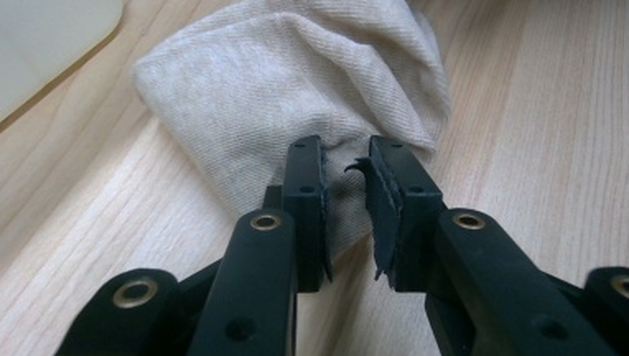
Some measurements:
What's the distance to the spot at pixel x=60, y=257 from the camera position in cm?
10.9 centimetres.

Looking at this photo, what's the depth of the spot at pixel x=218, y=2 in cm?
16.7 centimetres.

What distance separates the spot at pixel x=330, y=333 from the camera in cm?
10.1 centimetres.

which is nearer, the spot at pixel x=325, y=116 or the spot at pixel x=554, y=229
The spot at pixel x=325, y=116.

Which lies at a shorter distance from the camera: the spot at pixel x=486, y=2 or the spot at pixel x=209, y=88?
The spot at pixel x=209, y=88.

